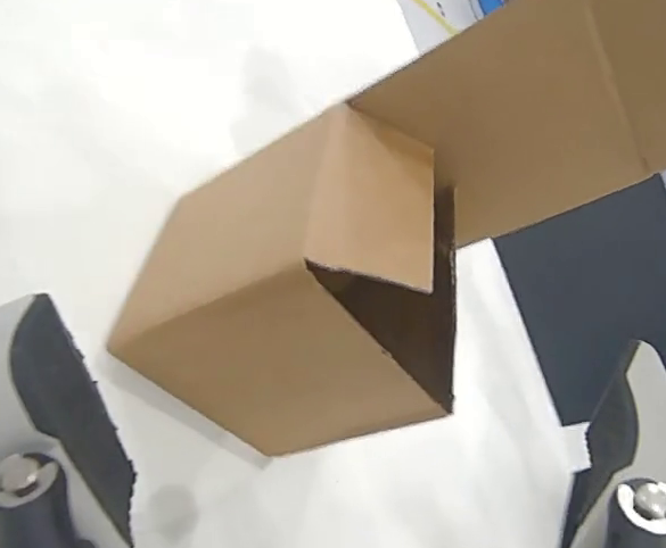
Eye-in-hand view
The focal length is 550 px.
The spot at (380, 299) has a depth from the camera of 177mm.
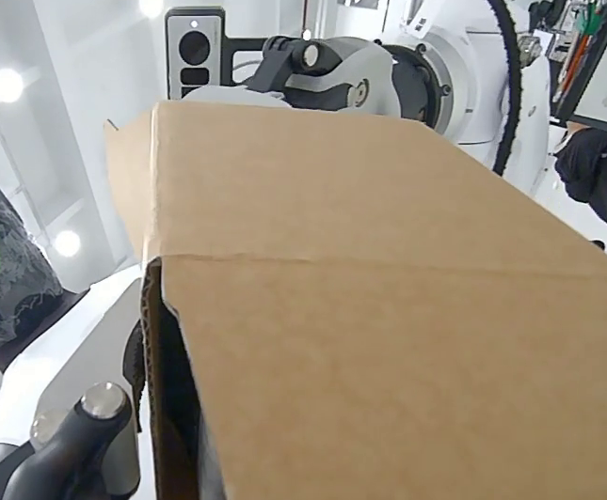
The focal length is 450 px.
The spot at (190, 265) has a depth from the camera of 84mm.
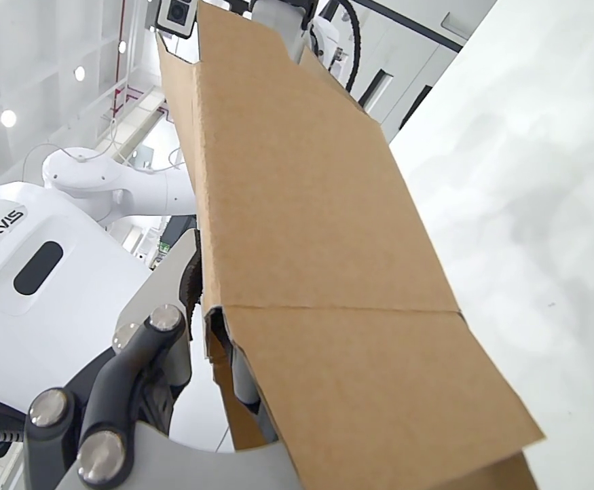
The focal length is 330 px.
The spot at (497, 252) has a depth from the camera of 398mm.
